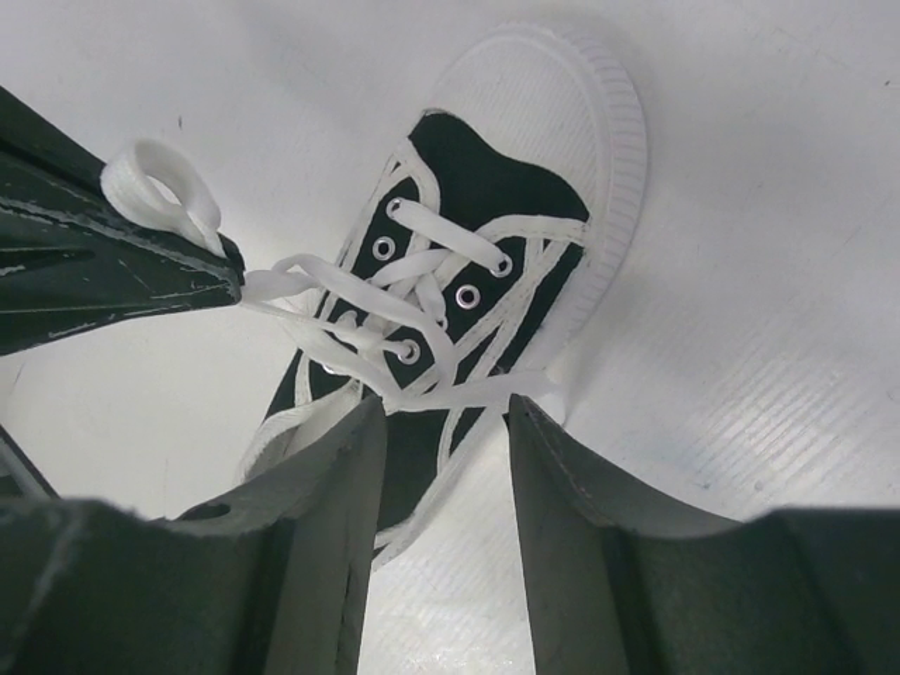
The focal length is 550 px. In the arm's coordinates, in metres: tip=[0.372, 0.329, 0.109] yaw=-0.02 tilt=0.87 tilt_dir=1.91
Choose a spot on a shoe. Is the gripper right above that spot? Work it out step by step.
Shoe: pixel (485, 246)
Where the gripper would land: (492, 387)
Offset right in the image: about -0.005 m
Offset up in the image: about 0.048 m
Image right, in the arm's axes = (cos(yaw), sin(yaw)) = (cos(-0.02), sin(-0.02)) = (1.000, -0.020)
Image up, in the arm's axes = (-sin(yaw), cos(yaw)) = (0.020, 1.000)
Move = offset right * image right + offset up * image up = -0.005 * (1.000, -0.020) + 0.048 * (0.020, 1.000) = (-0.004, 0.048) m
New position = tip + move = (0.372, 0.329) + (-0.004, 0.048) = (0.368, 0.377) m
Distance to move = sqrt((-0.004)^2 + 0.048^2) = 0.048 m
Lined up (within 0.02 m)? 0.048 >= 0.02, so no
